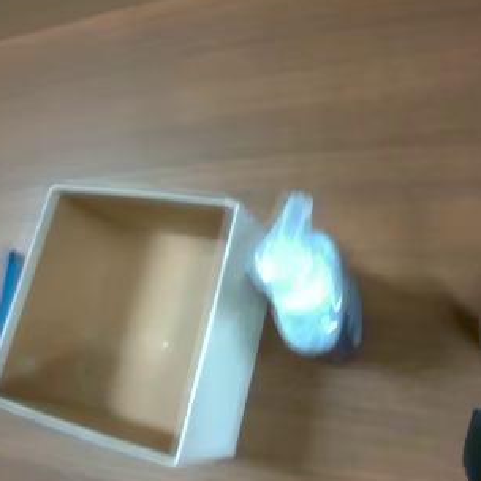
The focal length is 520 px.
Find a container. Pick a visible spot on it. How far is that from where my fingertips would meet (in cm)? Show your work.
Where the fingertips would meet: pixel (231, 431), depth ≈ 9.5 cm
Container: pixel (122, 364), depth ≈ 48.3 cm
Ahead = object depth - fingertip depth = 48.3 - 9.5 = 38.8 cm
Right of the fingertips ≈ -10.3 cm
Down from the fingertips ≈ 7.9 cm
Straight-line distance = √(ahead² + right² + down²) = √(38.8² + (-10.3)² + 7.9²) = 40.9 cm
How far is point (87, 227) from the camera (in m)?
0.49
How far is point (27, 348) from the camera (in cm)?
43.5
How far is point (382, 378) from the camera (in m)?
0.40
